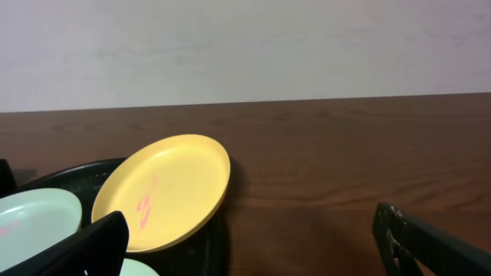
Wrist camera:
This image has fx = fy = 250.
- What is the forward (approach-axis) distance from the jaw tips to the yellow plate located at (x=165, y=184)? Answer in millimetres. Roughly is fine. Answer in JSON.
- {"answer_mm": 219}
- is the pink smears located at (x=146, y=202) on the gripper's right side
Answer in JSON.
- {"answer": false}
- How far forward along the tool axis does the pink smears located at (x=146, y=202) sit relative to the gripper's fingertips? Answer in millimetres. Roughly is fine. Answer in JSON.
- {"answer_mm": 192}
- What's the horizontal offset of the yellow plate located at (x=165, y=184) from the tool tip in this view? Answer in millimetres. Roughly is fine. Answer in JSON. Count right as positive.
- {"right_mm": -112}
